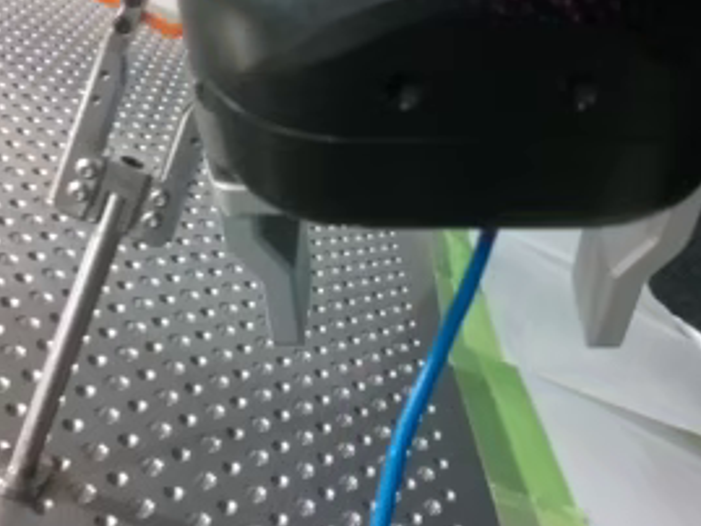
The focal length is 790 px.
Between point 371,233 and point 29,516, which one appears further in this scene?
point 371,233

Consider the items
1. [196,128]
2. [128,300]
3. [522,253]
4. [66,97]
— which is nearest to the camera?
[196,128]

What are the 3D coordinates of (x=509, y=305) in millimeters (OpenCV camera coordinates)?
(116, 31, 569)

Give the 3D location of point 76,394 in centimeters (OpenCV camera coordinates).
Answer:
(-10.5, 5.1, 31.1)

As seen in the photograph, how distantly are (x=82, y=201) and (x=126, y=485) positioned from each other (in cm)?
11.4

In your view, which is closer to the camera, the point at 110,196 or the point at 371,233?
the point at 110,196

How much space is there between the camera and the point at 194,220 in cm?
46.6

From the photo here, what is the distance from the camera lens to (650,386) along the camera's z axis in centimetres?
56.2

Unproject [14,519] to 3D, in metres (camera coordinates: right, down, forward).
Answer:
(-0.104, 0.080, 0.250)

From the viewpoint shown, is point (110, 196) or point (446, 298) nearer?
point (110, 196)

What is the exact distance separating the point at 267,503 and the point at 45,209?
0.200m

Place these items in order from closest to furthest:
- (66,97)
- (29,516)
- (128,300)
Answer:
1. (29,516)
2. (128,300)
3. (66,97)

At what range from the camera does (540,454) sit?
16.12 inches

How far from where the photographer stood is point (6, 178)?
416mm

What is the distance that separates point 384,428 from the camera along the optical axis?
14.63 inches

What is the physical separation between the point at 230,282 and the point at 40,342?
0.118 m

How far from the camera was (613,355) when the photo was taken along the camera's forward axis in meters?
0.588

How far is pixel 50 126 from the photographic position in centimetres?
48.7

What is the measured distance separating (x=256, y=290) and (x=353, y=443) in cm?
11.4

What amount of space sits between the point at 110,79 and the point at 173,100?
0.430m

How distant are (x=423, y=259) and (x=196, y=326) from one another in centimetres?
22.7

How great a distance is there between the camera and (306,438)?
344 millimetres

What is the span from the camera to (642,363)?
0.601 m
